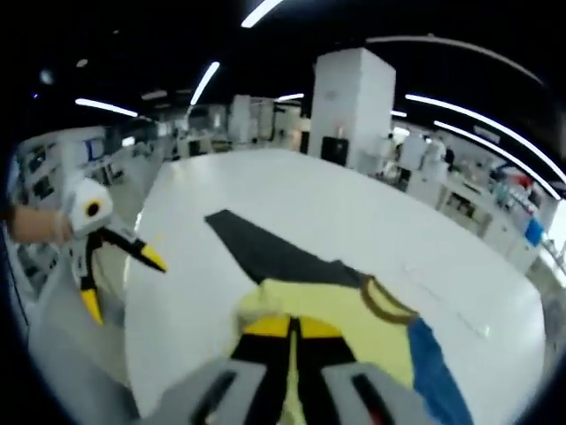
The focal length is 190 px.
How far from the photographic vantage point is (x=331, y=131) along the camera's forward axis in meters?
2.61

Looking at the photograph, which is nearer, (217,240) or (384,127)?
(217,240)

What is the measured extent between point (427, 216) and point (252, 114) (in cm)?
614.2

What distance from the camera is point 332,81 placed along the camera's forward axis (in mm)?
2242

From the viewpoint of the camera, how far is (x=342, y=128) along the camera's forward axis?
237.4 centimetres

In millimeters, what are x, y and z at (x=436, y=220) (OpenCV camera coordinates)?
(658, -41, 649)

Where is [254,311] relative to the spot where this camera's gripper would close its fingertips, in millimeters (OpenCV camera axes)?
(-68, 73, 139)

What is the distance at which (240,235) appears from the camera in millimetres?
455

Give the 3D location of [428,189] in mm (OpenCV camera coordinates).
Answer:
(1632, -465, 1722)

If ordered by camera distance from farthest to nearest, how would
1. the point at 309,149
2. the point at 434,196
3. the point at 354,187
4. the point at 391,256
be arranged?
the point at 309,149
the point at 434,196
the point at 354,187
the point at 391,256

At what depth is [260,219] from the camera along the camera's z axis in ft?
1.74

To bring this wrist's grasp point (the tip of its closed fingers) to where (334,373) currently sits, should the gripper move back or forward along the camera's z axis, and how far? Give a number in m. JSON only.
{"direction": "back", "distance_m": 0.077}

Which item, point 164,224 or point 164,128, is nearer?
point 164,224

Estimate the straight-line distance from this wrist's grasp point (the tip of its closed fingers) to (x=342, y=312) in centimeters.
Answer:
19.1

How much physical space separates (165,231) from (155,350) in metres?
0.35

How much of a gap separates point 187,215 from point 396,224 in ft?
2.29

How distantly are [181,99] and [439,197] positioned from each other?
6784 millimetres

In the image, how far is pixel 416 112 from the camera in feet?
13.14

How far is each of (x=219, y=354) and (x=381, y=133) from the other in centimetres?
337.8

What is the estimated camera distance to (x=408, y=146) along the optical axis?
5.976 ft

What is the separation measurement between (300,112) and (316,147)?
2.713 feet

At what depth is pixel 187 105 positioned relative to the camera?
165.32 inches

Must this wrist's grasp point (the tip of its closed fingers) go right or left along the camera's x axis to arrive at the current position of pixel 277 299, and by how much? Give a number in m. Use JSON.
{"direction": "left", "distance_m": 0.033}

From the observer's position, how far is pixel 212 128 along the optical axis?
4.92 meters

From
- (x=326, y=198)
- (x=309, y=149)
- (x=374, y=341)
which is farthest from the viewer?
(x=309, y=149)

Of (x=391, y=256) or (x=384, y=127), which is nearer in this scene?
(x=391, y=256)

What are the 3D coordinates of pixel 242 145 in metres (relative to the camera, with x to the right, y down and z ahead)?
(-1.520, -2.653, 5.336)
